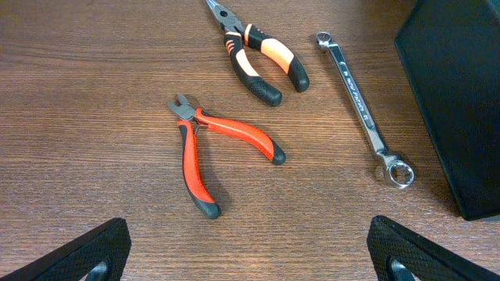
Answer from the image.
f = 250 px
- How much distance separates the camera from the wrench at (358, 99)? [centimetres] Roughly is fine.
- 21 cm
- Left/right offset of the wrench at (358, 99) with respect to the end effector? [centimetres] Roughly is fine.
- right by 9 cm
